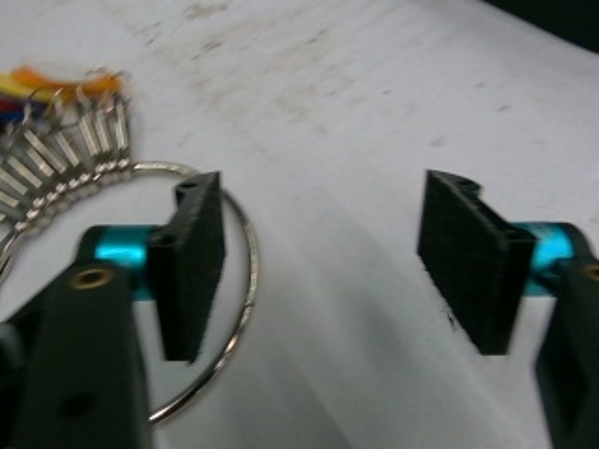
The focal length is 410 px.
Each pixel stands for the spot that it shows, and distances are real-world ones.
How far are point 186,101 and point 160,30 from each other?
0.183ft

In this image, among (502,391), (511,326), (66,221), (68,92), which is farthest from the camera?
(68,92)

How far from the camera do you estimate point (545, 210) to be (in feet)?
0.43

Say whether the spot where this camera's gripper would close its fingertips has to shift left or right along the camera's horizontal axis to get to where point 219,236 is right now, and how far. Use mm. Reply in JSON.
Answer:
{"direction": "left", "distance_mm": 26}

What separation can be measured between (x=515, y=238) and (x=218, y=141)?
0.11 m

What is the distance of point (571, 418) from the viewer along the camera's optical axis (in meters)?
0.06

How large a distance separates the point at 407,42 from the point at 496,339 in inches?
5.81

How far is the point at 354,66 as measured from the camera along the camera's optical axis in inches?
6.84

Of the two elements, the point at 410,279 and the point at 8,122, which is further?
the point at 8,122

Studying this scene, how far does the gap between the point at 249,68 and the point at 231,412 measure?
0.450ft

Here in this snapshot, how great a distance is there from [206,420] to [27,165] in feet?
0.35

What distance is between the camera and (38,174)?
0.447 ft

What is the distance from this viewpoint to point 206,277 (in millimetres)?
86

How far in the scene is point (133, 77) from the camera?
0.18m

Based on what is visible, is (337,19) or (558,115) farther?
(337,19)

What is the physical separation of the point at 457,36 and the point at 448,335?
13.8 cm

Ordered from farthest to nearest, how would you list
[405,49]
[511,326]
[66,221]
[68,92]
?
[405,49]
[68,92]
[66,221]
[511,326]

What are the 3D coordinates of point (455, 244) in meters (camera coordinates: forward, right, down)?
(0.086, 0.033, 0.004)

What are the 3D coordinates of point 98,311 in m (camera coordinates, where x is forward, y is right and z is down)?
(0.061, -0.031, 0.013)

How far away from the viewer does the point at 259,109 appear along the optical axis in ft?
0.53

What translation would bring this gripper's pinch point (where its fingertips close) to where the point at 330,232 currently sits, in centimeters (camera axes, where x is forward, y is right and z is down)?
(1.8, 0.4, -0.4)

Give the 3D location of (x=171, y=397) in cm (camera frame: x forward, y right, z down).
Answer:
(10.6, -3.4, 4.5)

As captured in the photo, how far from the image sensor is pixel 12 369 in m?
0.06

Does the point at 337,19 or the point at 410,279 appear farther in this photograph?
the point at 337,19

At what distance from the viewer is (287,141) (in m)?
0.15

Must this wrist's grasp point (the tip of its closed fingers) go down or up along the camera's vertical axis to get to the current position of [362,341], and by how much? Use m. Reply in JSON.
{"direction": "down", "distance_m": 0.026}

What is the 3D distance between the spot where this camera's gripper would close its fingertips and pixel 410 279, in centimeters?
3.0
